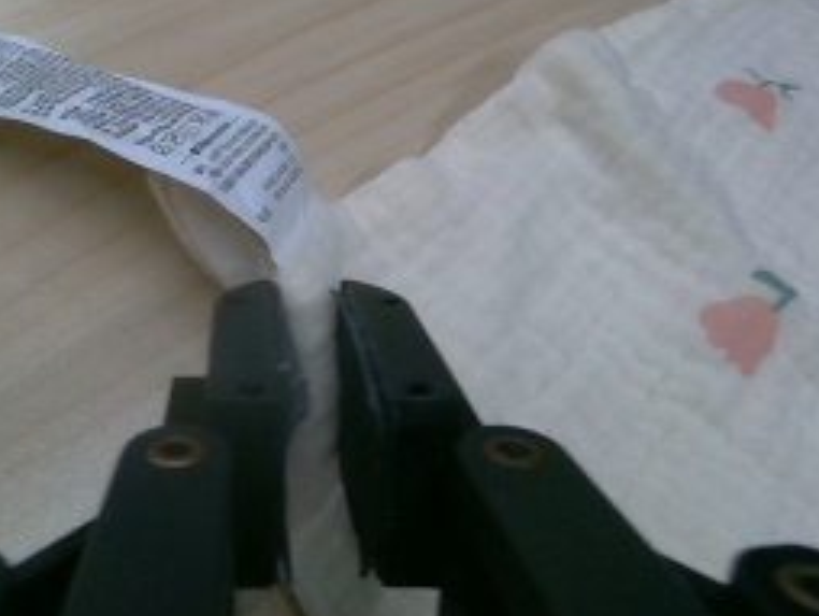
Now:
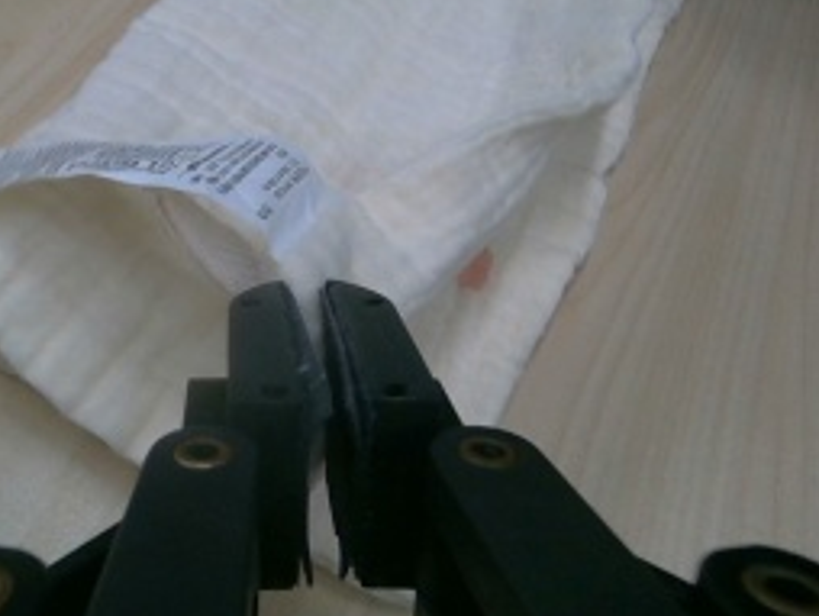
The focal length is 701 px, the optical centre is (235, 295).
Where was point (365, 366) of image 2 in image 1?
on the gripper
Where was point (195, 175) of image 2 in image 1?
moved
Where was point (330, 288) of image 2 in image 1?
moved
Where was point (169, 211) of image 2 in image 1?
moved
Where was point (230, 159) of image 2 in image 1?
moved
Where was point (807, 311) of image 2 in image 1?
out of view
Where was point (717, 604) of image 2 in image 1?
on the gripper
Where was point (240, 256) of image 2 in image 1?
moved
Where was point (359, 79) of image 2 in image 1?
out of view
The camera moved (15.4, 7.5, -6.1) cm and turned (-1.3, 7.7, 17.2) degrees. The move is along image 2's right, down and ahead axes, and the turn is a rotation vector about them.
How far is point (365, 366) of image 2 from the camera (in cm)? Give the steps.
In image 1: it moves with the camera, so can't triangulate
Estimated depth ≈ 8.3 cm
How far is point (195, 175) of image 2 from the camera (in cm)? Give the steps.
In image 1: it moved, so can't triangulate
Estimated depth ≈ 11.1 cm
